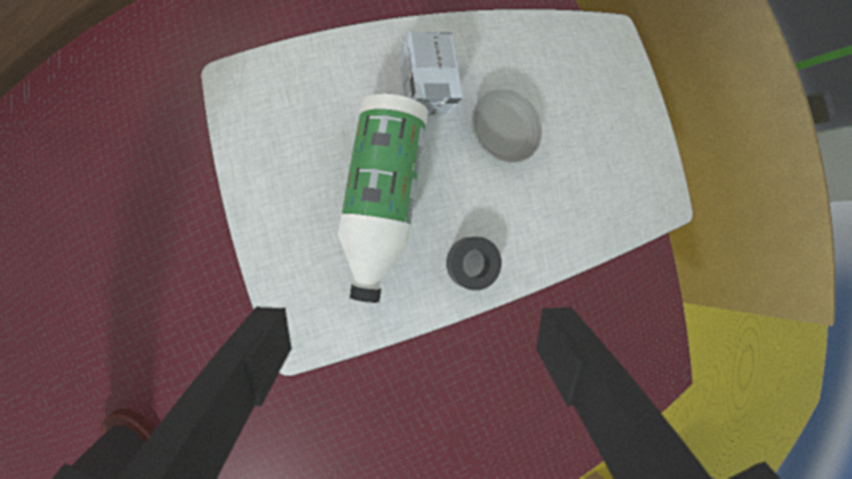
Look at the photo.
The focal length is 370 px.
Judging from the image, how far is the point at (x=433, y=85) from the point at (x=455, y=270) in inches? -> 7.5
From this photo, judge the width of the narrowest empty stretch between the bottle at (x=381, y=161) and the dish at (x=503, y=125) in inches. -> 2.2
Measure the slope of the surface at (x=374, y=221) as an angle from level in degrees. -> 7
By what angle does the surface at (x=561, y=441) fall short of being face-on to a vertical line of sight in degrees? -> 0
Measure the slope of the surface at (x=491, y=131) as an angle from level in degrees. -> 0
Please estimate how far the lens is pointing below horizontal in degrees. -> 77
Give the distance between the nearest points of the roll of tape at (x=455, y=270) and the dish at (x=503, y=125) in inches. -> 3.4
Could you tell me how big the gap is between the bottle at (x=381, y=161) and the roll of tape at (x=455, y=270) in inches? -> 2.1
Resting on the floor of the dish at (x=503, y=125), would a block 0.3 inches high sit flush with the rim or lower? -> Yes.
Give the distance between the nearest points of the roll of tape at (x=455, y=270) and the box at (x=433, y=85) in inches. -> 5.6
